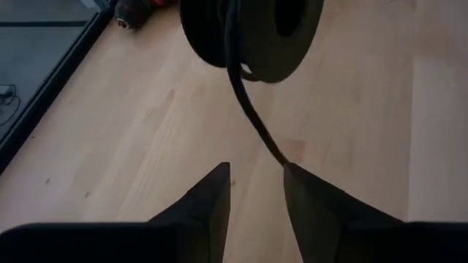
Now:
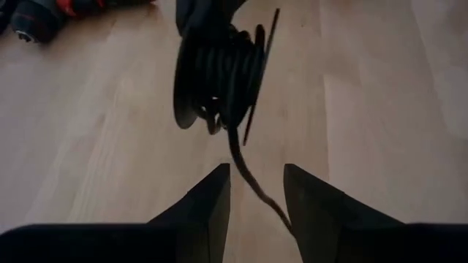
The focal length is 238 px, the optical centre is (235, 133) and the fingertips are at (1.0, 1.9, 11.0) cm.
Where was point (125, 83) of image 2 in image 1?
[195, 63]
